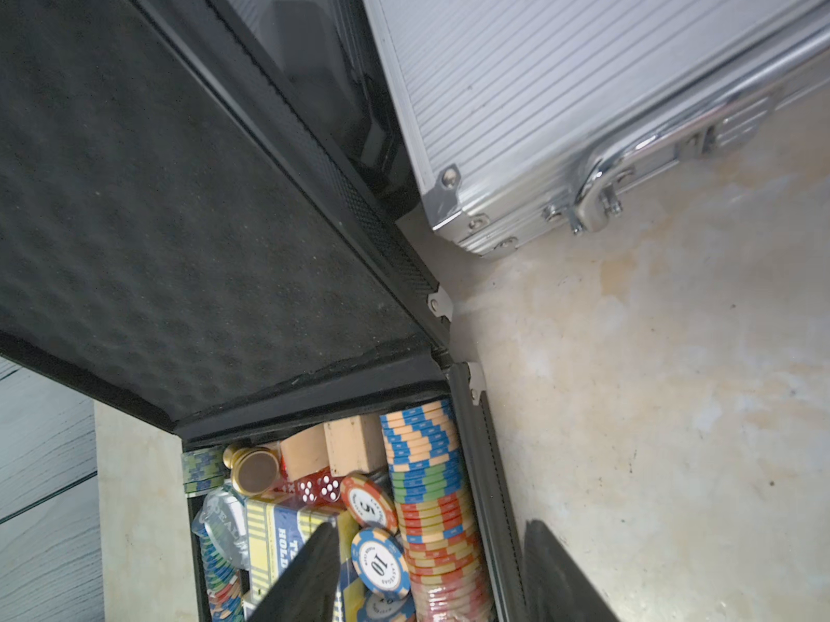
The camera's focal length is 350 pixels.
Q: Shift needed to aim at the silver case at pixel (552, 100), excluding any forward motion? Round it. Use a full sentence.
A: The lateral and vertical move bringing the gripper in line with the silver case at pixel (552, 100) is 4cm to the right and 10cm up.
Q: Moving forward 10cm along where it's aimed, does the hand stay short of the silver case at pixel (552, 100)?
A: No.
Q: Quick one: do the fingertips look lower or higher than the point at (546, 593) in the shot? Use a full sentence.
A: The fingertips are higher in the shot.
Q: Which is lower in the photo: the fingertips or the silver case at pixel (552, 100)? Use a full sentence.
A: In the photo, the fingertips appear lower than the silver case at pixel (552, 100).
